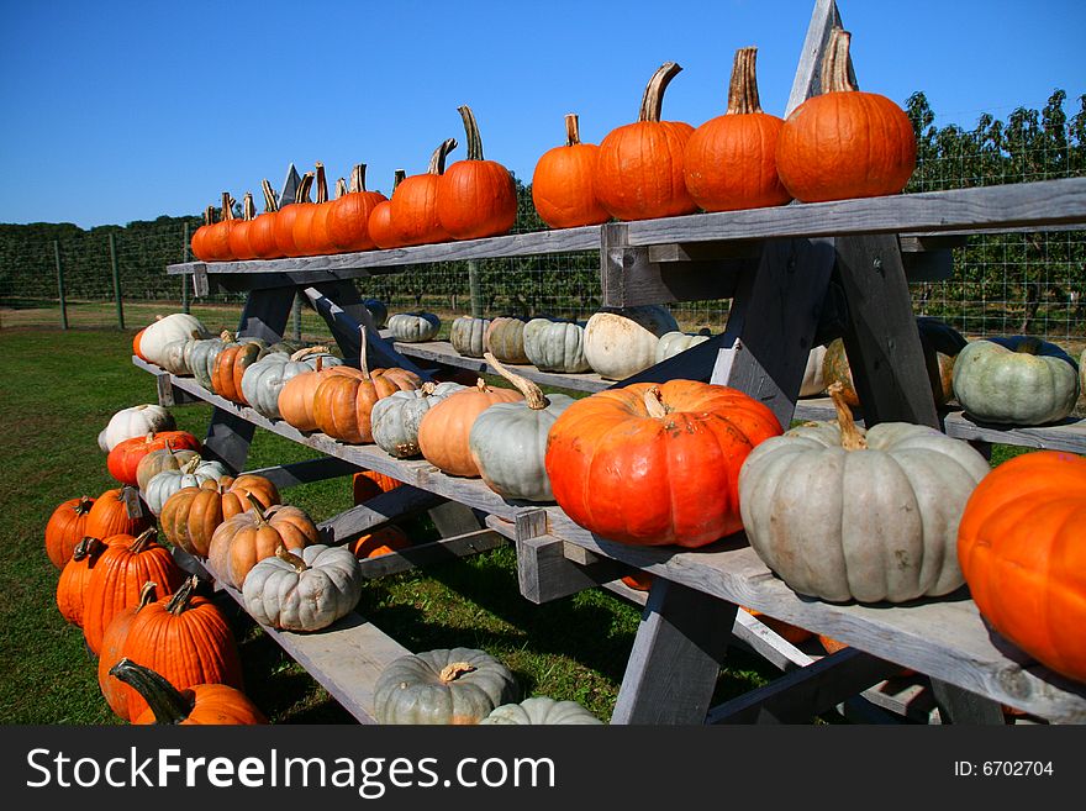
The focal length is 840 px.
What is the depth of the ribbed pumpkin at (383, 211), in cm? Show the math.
Endpoints: (396, 170), (395, 248)
Actual size ≈ 36.5 cm
Size in the image = √((396 − 395)² + (248 − 170)²) = 78 px
Depth = focal length × actual size / size in the image = 840 × 36.5 / 78 = 393.1 cm
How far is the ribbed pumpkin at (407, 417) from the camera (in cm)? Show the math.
Endpoints: (452, 381), (398, 458)
Actual size ≈ 35.2 cm
Size in the image = √((452 − 398)² + (458 − 381)²) = 94 px
Depth = focal length × actual size / size in the image = 840 × 35.2 / 94 = 314.6 cm
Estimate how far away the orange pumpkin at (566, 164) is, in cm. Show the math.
Endpoints: (566, 114), (588, 226)
Actual size ≈ 37.6 cm
Size in the image = √((588 − 566)² + (226 − 114)²) = 114 px
Depth = focal length × actual size / size in the image = 840 × 37.6 / 114 = 277.1 cm
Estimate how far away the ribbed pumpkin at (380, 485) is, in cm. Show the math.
Endpoints: (353, 504), (401, 482)
Actual size ≈ 35.4 cm
Size in the image = √((401 − 353)² + (504 − 482)²) = 53 px
Depth = focal length × actual size / size in the image = 840 × 35.4 / 53 = 561.1 cm
